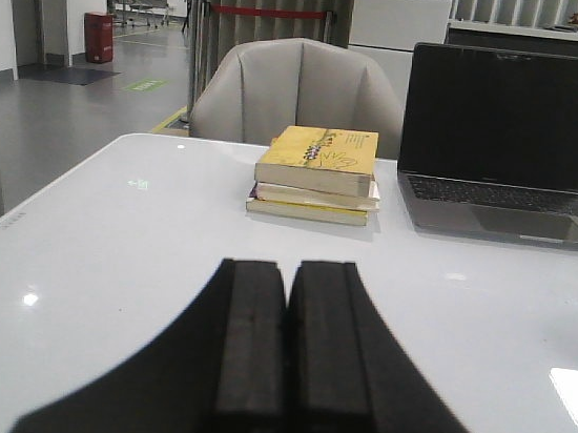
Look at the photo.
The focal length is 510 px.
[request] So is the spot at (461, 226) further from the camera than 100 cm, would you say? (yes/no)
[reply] no
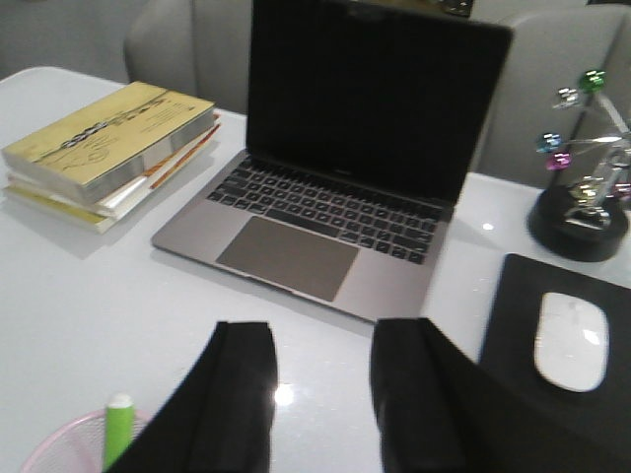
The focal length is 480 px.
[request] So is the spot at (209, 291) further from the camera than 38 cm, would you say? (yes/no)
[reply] yes
